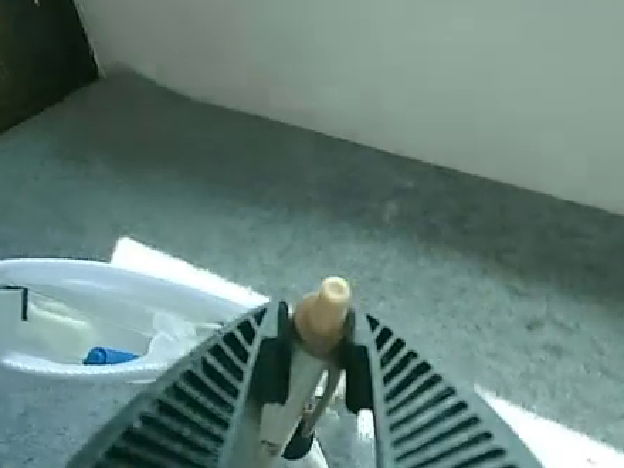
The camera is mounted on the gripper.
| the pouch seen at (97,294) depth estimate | 25.7 cm |
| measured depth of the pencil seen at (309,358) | 12.9 cm |
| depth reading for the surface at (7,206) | 61.9 cm |
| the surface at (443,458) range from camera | 8.8 cm |
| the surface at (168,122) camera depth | 69.1 cm |
